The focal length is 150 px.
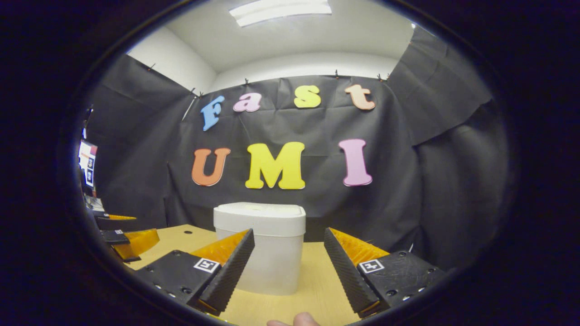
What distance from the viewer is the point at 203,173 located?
0.888 m

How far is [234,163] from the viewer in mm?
880

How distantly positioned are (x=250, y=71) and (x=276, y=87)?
3.409ft

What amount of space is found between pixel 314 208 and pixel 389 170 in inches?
19.96

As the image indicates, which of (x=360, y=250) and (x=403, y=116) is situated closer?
(x=360, y=250)

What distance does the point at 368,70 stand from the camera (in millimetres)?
995

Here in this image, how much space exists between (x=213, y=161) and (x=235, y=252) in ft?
3.179

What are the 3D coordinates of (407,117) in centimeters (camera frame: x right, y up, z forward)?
(76.2, 39.5, 67.2)

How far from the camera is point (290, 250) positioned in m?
0.249

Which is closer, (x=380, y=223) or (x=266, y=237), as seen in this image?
(x=266, y=237)

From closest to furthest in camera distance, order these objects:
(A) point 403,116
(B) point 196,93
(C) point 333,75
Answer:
(A) point 403,116 → (C) point 333,75 → (B) point 196,93

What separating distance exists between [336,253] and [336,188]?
0.672 meters

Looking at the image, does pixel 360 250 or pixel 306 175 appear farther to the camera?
pixel 306 175

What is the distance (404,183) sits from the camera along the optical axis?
662 mm

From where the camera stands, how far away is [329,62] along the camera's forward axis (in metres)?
1.260

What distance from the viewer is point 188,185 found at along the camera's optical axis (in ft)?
2.851

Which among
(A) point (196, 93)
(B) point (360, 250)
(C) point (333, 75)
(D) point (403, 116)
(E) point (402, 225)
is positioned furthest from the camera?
(A) point (196, 93)

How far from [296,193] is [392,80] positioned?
1.199m

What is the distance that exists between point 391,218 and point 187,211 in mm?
1372

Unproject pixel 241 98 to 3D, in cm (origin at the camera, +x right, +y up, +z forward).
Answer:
(-43.6, 69.8, 104.5)

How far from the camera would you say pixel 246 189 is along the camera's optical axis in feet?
2.721

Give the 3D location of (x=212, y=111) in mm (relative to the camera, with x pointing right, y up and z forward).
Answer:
(-712, 588, 1050)

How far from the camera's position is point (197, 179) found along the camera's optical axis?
0.877 m
